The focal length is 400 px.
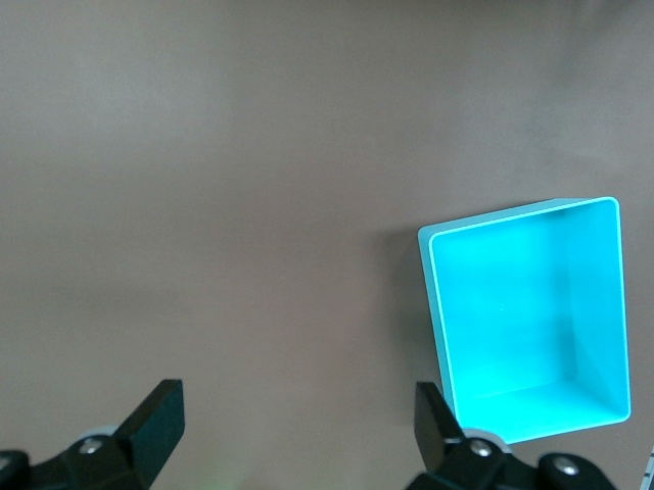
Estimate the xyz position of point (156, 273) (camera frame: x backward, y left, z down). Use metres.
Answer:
(-0.590, 0.258, 0.039)

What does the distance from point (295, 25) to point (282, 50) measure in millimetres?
37

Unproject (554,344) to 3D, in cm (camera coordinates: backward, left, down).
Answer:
(-62.9, -36.1, 15.6)

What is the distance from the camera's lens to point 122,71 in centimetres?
53.1

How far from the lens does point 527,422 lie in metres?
0.578

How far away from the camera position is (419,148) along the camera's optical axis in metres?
0.562

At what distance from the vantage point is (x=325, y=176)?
56.7 cm

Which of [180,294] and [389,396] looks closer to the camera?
[180,294]

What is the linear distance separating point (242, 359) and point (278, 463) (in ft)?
0.659

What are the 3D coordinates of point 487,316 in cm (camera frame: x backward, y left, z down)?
(-61.6, -24.8, 10.9)

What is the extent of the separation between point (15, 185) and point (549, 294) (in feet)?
2.649

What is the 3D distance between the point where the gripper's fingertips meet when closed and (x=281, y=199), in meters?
0.432

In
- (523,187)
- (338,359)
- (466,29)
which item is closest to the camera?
(466,29)

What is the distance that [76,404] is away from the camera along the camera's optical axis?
2.078 feet

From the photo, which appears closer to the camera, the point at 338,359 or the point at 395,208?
the point at 395,208

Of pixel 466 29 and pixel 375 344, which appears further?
pixel 375 344

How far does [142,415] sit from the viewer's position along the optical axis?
0.398 ft

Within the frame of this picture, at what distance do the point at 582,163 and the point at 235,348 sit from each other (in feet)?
1.938

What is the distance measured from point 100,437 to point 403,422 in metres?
0.620

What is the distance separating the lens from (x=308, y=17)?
0.523 m

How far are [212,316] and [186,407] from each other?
166 mm

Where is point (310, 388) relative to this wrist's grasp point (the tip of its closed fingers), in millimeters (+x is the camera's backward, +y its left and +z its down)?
(-473, 20, 168)

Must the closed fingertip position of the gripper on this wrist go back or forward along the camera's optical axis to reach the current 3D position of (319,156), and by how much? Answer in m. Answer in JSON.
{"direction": "forward", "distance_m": 0.397}

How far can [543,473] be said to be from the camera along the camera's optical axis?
0.096m

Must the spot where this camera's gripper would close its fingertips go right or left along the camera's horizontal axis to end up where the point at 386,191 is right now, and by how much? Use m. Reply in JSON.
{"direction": "right", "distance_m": 0.094}

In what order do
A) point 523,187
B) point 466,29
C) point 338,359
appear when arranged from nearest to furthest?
point 466,29 → point 523,187 → point 338,359

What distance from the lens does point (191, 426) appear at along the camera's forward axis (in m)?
0.647
